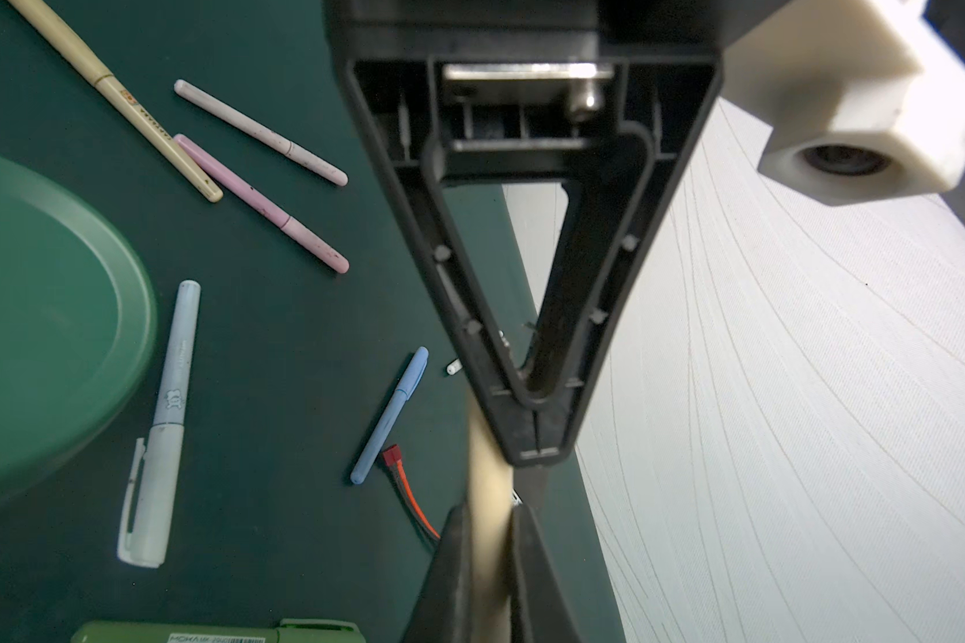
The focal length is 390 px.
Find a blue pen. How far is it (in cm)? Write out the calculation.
Pixel: (390, 415)
Edge pixels: (354, 484), (426, 348)
Size in the image = sqrt((426 - 354)^2 + (484 - 348)^2) = 154 px
Physical size: about 13.6 cm
Distance = focal length * physical size / size in the image = 390 * 13.6 / 154 = 34.4 cm
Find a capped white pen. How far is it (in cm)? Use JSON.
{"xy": [163, 434], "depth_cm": 18.9}
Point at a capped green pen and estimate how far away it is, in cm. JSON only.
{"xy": [217, 639], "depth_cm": 17.8}
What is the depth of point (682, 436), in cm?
55.9
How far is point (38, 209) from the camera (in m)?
0.106
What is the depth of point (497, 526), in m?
0.085
